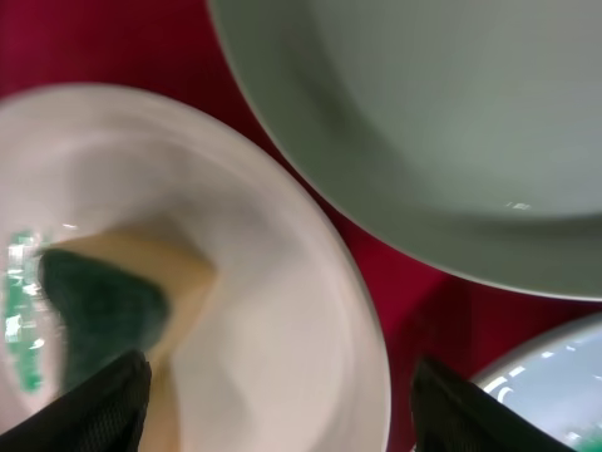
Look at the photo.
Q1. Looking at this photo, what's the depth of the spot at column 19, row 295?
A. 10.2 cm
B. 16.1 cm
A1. B.

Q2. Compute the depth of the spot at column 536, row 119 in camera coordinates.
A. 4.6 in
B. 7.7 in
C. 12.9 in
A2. A.

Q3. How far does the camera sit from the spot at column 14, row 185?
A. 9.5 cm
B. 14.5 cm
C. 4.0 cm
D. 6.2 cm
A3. B.

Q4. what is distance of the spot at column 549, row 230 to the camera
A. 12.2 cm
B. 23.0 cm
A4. A.

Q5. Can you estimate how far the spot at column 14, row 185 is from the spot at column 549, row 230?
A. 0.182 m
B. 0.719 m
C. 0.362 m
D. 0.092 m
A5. A.

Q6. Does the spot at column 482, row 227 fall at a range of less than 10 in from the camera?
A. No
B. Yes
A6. B.

